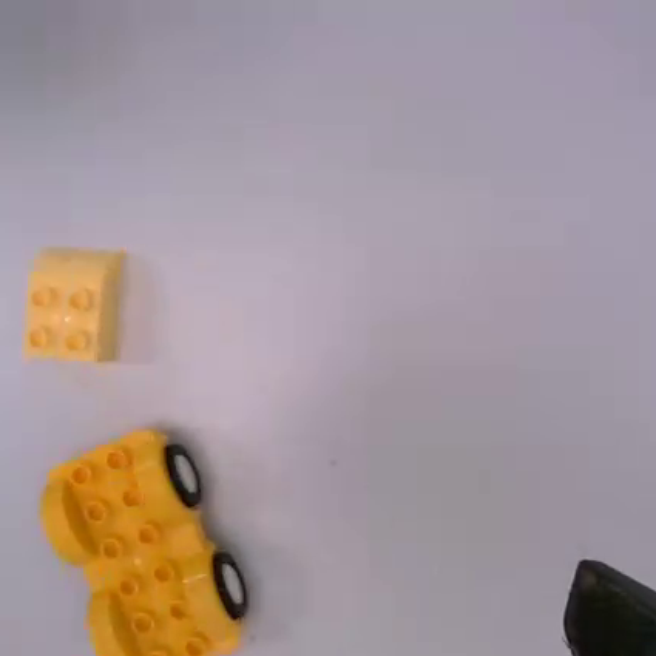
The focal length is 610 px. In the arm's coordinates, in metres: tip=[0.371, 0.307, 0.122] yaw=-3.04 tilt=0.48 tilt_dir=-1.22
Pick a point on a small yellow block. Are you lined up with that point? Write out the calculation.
Small yellow block: pixel (74, 284)
Where the gripper would land: (324, 466)
Gap right in the picture ~ -0.097 m
Gap up in the picture ~ 0.074 m
Picture right, in the arm's axes = (cos(yaw), sin(yaw)) = (cos(-3.04), sin(-3.04)) = (-0.995, -0.101)
Picture up, in the arm's axes = (-sin(yaw), cos(yaw)) = (0.101, -0.995)
Move = gap right * picture right + gap up * picture up = -0.097 * (-0.995, -0.101) + 0.074 * (0.101, -0.995) = (0.104, -0.064) m
Target = tip + move = (0.371, 0.307) + (0.104, -0.064) = (0.475, 0.243) m
Length of the move = sqrt(0.104**2 + (-0.064)**2) = 0.122 m
Lined up (within 0.02 m)? 0.122 >= 0.02, so no
